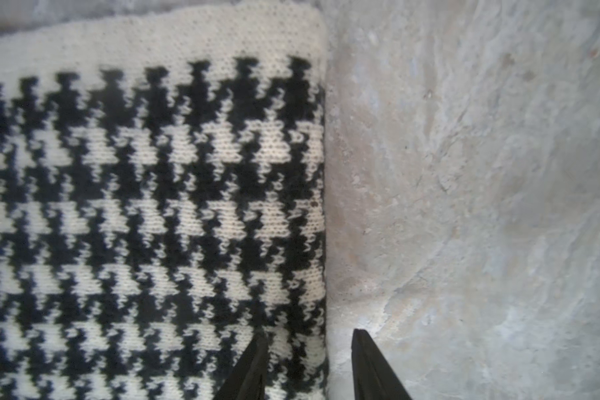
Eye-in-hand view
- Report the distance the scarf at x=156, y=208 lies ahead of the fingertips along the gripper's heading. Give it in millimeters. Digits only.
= 29
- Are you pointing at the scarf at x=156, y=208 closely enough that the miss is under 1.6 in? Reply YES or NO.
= NO.
